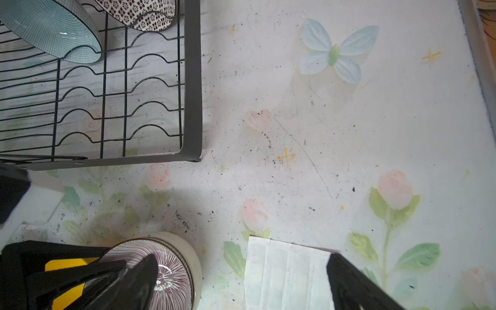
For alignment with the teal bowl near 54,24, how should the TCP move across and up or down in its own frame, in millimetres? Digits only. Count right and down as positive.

(-284, -148)

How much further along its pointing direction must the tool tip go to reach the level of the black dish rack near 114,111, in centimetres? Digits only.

23.9

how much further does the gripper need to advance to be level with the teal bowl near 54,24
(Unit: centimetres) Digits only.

27.0

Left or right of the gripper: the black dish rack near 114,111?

left

